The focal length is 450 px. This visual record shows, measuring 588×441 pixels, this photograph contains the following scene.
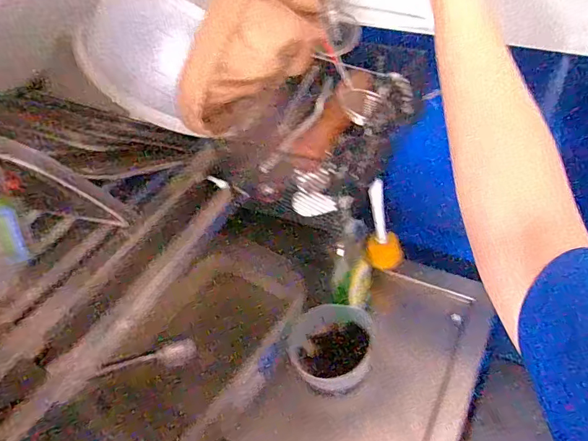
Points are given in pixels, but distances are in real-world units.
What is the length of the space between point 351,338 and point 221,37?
62.0 centimetres

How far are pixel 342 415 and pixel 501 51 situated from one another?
0.651 meters

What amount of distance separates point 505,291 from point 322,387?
569 millimetres

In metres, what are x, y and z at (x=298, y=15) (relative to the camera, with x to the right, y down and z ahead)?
(0.006, -0.178, 0.397)

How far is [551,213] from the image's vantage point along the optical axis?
29.0 centimetres

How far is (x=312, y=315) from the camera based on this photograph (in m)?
0.836

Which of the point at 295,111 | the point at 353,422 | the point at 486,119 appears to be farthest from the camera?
the point at 353,422

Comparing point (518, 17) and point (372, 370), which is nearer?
point (518, 17)

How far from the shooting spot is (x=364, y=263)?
0.836m

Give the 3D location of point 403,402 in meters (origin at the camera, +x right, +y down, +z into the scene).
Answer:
(0.201, 0.332, 0.790)

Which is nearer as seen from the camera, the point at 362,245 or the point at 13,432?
the point at 13,432

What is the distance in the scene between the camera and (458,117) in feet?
1.162

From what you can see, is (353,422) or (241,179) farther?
(353,422)

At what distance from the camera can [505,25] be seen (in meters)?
0.630

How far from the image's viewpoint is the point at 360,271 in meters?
0.840

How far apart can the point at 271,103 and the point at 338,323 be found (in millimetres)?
441

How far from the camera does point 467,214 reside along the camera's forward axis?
0.338 metres

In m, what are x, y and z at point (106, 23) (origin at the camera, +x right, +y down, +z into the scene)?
(-0.201, -0.215, 0.526)

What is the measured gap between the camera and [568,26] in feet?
1.789

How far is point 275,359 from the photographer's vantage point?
0.809 meters

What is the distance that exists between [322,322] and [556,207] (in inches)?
23.25

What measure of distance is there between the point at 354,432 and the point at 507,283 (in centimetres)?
56.6

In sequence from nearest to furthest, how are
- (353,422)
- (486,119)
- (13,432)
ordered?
(486,119) < (13,432) < (353,422)
